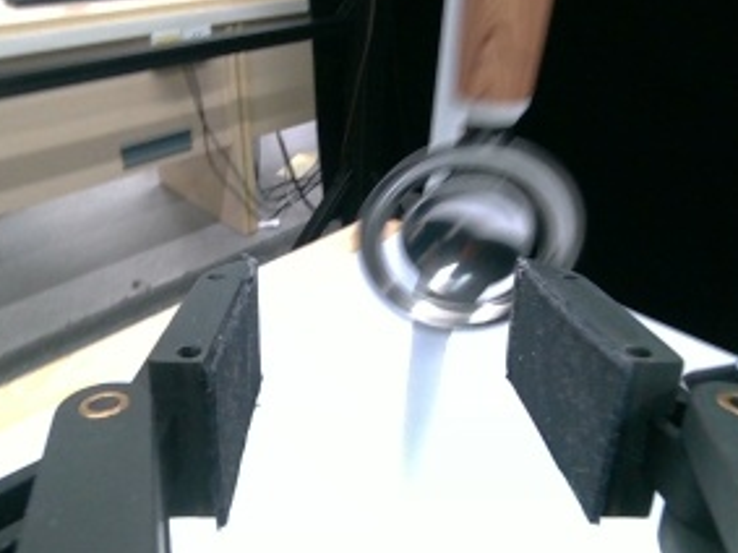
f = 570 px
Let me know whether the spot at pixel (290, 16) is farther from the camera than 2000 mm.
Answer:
no
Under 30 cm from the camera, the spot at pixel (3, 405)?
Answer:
no
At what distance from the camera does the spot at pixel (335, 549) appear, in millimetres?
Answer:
Its depth is about 350 mm.
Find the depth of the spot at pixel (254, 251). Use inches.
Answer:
Approximately 71.8 in.
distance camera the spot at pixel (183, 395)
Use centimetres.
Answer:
Roughly 6.9 cm from the viewpoint.
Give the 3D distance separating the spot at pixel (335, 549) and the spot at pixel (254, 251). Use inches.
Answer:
Roughly 60.4 in in a straight line.
